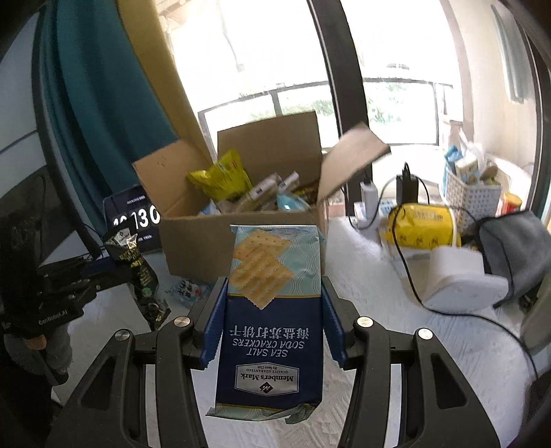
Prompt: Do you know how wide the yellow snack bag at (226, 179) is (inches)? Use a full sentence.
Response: The true width of the yellow snack bag at (226, 179) is 3.8 inches.

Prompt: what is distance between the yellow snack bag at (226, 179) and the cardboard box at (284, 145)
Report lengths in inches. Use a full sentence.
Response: The distance of the yellow snack bag at (226, 179) from the cardboard box at (284, 145) is about 6.2 inches.

